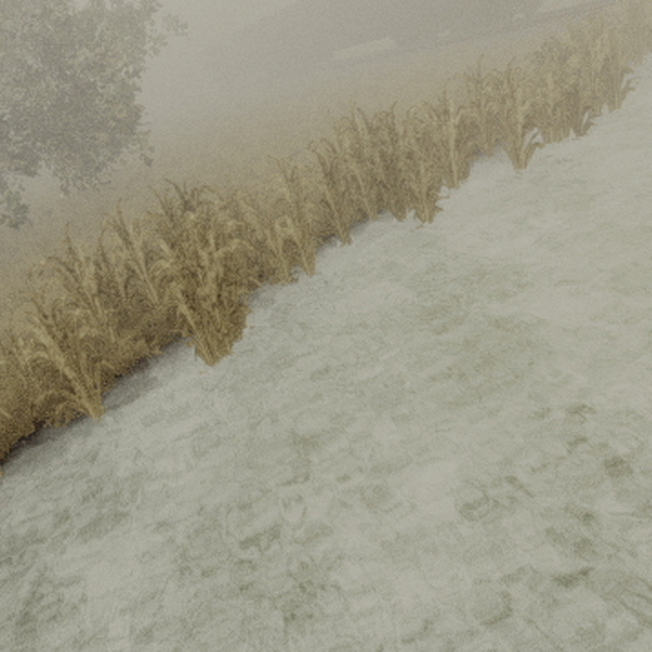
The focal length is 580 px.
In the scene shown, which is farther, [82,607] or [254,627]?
[82,607]

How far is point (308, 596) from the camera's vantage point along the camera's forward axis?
4.80 m

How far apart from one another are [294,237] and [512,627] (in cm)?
599

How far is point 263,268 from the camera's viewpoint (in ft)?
31.6

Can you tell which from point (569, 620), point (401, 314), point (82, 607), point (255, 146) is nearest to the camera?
point (569, 620)

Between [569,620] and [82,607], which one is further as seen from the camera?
[82,607]

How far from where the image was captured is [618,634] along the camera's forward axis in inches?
160

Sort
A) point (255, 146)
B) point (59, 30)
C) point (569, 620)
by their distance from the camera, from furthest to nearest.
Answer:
point (255, 146) → point (59, 30) → point (569, 620)

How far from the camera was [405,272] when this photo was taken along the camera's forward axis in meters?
8.82

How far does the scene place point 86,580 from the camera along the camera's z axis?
543 centimetres

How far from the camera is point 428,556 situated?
4.85 metres

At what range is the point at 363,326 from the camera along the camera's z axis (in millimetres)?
7862

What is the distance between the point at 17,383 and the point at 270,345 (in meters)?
3.47

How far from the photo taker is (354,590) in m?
4.75

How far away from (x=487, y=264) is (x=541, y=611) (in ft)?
16.4

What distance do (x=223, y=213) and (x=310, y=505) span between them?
517 cm

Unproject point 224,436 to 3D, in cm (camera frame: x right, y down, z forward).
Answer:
(-115, 117, 665)

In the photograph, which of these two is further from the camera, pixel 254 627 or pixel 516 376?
pixel 516 376

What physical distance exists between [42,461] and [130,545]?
2089 mm

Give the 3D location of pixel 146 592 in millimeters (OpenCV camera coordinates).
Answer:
(-1525, 2179, 5150)

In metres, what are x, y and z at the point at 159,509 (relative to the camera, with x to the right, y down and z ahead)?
(-1.67, 1.75, 5.95)

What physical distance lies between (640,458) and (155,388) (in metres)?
5.43
